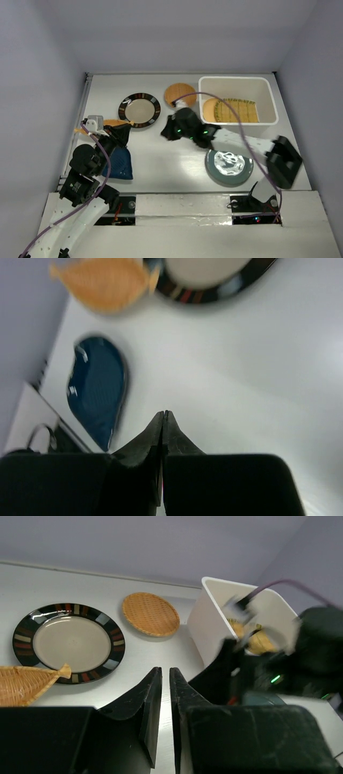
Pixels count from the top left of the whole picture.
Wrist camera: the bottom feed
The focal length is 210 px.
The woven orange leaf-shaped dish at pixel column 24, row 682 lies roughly 33.3 centimeters from the fingertips.
